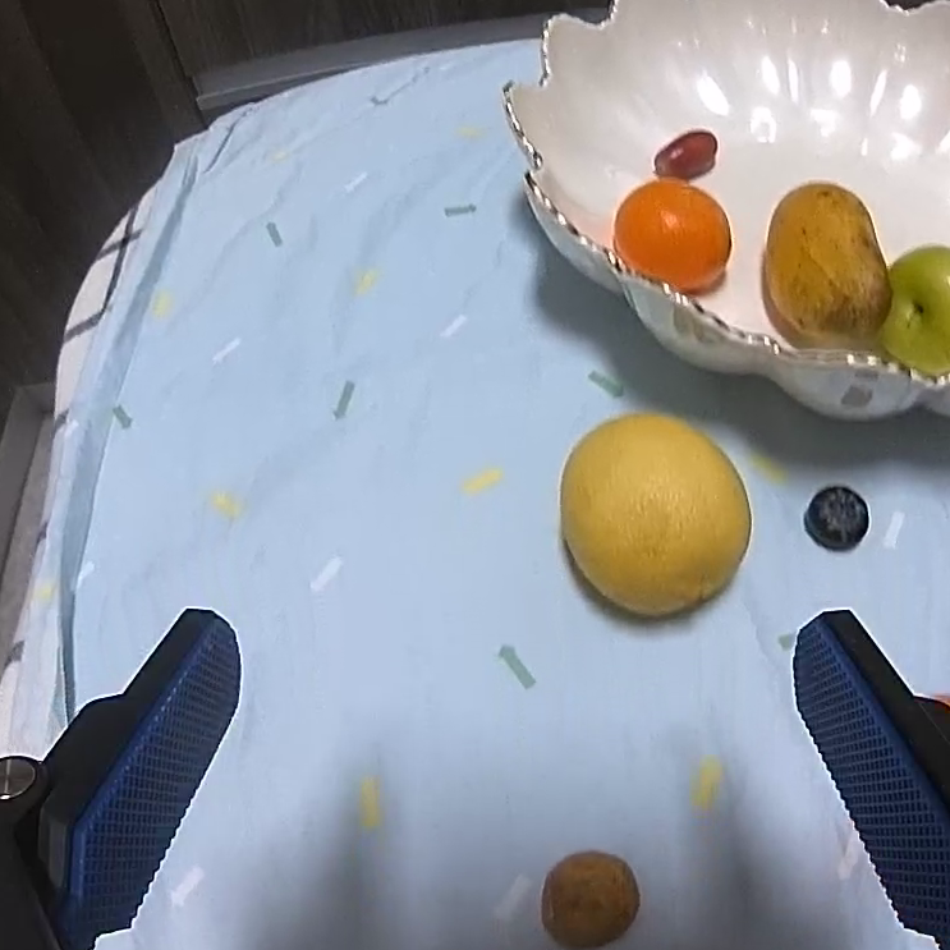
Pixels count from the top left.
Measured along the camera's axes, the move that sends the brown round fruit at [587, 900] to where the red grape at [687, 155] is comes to 6 centimetres right, 24 centimetres up and 17 centimetres forward.
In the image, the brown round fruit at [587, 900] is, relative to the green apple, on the left.
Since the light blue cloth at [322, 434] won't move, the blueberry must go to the left in the image to meet it.
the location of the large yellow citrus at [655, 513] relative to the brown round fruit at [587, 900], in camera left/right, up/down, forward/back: 2 centimetres right, 10 centimetres up and 4 centimetres forward
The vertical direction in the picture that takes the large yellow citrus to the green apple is up.
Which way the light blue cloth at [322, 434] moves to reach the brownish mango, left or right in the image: right.
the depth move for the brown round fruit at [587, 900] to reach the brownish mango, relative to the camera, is farther
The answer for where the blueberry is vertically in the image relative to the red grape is down.
